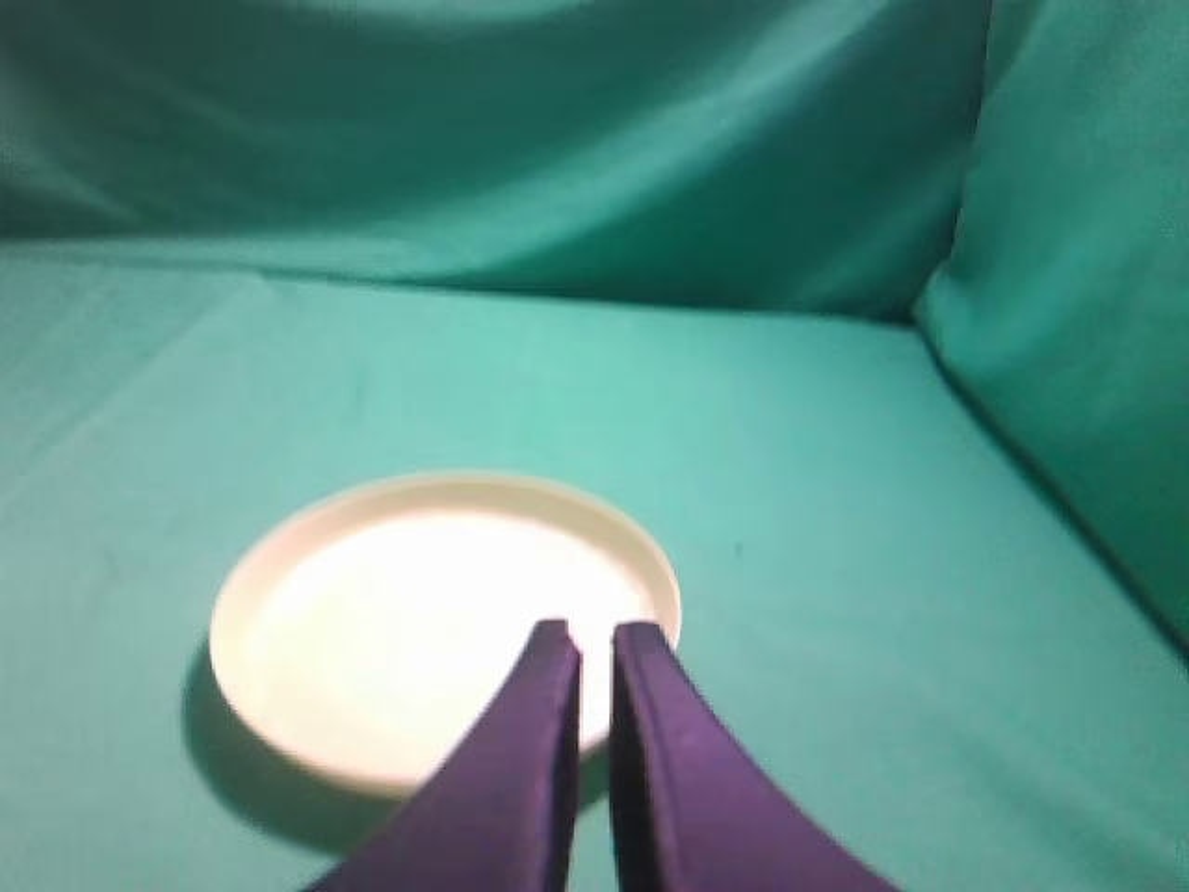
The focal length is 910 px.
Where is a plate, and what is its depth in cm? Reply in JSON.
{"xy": [378, 617], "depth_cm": 38.1}
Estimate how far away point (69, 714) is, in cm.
33.2
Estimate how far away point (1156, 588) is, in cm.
40.3
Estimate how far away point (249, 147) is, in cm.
70.8
